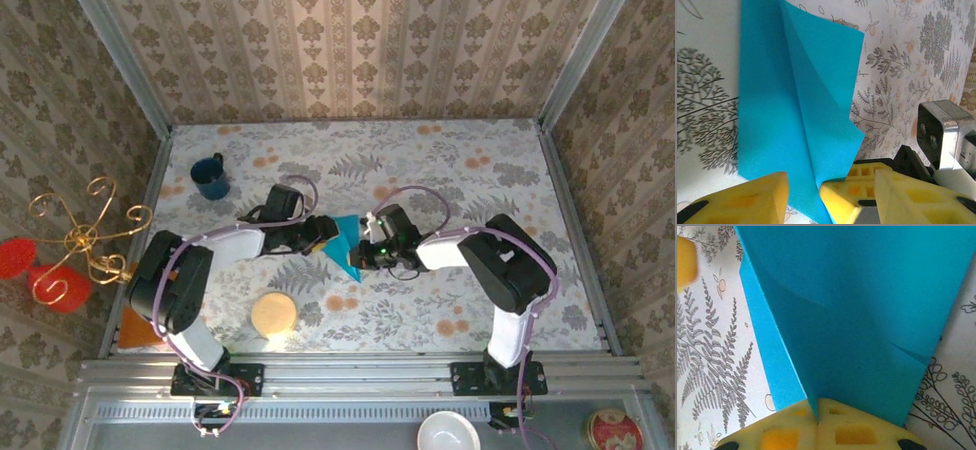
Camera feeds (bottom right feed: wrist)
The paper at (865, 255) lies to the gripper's right.
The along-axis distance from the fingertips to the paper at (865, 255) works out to 0.007 m.
